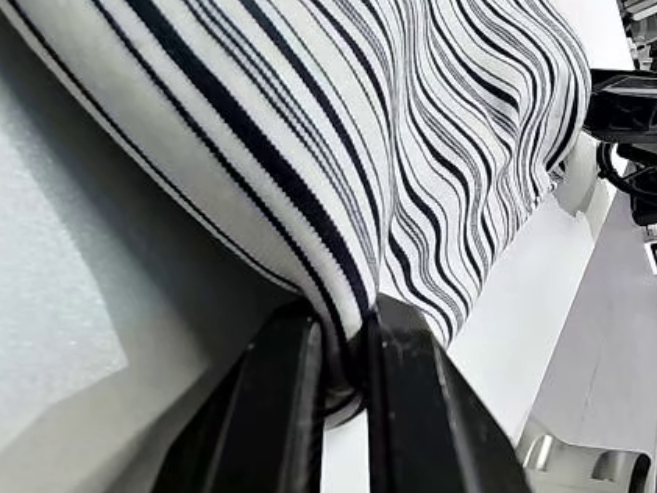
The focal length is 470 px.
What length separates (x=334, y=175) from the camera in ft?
0.266

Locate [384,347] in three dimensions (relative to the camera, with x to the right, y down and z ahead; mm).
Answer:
(9, 16, 71)

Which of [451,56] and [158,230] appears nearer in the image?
[158,230]

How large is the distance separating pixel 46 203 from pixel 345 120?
0.051 meters

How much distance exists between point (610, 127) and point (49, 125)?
10.57 inches

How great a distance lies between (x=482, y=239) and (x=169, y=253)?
0.375 feet

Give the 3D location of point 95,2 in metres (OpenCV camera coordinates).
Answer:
(-0.031, -0.033, 0.069)

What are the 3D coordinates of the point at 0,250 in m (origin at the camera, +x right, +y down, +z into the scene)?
(-0.045, 0.001, 0.069)

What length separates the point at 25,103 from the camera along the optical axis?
7.4 cm

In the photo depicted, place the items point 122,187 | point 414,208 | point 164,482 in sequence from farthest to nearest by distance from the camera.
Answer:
point 414,208, point 122,187, point 164,482

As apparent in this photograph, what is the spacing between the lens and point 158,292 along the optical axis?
0.081 m

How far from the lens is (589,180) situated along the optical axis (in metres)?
0.323

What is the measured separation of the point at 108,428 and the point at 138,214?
3.4 cm

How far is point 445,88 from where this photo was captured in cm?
16.2

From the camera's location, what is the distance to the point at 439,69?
0.531 feet

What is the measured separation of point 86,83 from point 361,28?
6.7 centimetres

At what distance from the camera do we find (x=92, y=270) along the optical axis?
0.076 meters

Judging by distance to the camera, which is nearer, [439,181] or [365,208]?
[365,208]

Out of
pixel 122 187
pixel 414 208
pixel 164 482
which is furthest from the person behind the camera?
pixel 414 208

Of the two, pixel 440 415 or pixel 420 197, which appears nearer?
pixel 440 415

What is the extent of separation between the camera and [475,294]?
15.5 centimetres

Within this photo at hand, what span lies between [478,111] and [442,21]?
1.30 inches

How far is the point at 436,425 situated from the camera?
0.195ft
